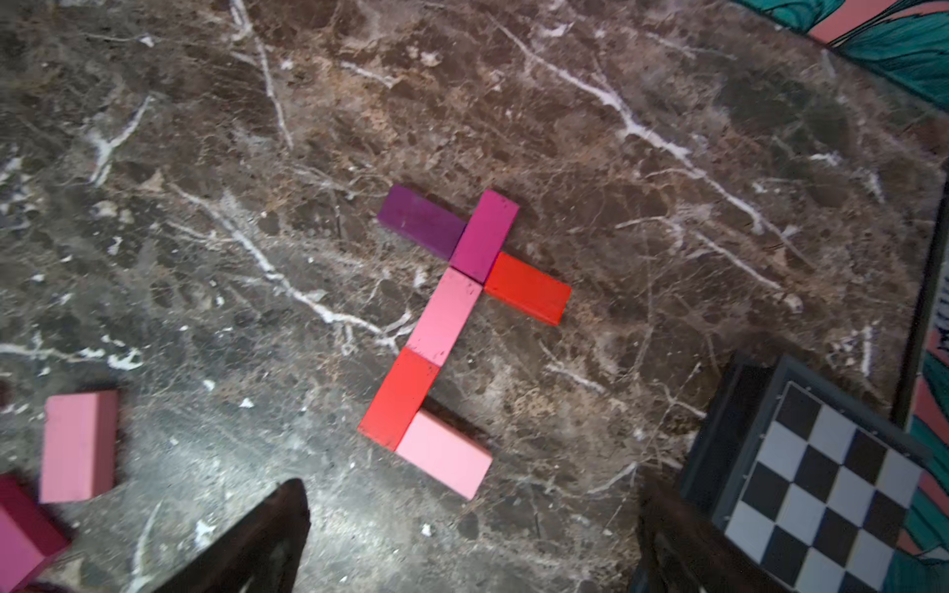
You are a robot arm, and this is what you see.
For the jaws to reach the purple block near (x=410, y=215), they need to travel 45 mm to the left, 34 mm up and 179 mm forward.
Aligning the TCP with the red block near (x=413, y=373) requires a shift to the left.
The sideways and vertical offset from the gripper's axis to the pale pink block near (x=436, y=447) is 24 mm to the left and 95 mm down.
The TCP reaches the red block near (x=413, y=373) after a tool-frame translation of 41 mm to the left, 55 mm down and 123 mm forward.
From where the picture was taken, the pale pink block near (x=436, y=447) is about 227 mm away.
